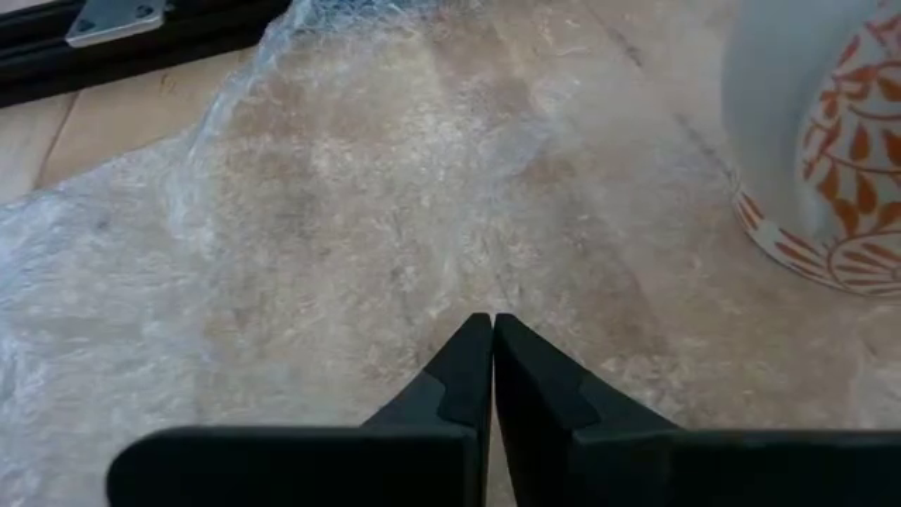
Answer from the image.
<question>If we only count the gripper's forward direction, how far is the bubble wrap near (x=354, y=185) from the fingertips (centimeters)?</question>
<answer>That'd be 8.5 cm.</answer>
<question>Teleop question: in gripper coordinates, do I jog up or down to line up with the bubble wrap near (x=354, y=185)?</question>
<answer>You'd move up.</answer>
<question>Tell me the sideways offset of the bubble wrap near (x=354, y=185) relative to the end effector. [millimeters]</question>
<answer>About 51 mm to the left.</answer>
